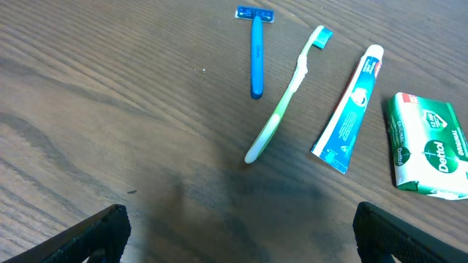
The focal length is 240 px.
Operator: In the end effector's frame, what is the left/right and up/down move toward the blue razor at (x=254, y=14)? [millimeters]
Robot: Right: 20 mm, up: 74 mm.
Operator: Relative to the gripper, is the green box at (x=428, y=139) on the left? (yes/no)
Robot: No.
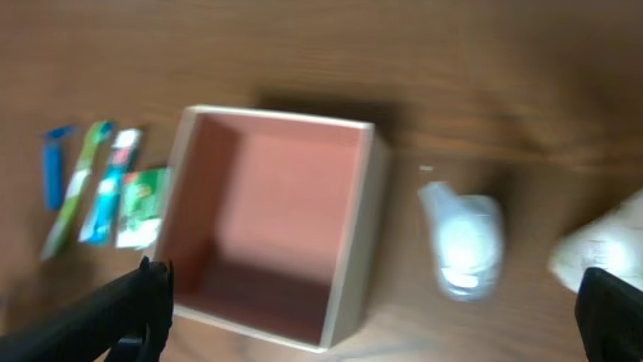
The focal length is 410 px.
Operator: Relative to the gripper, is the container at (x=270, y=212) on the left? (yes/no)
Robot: Yes.
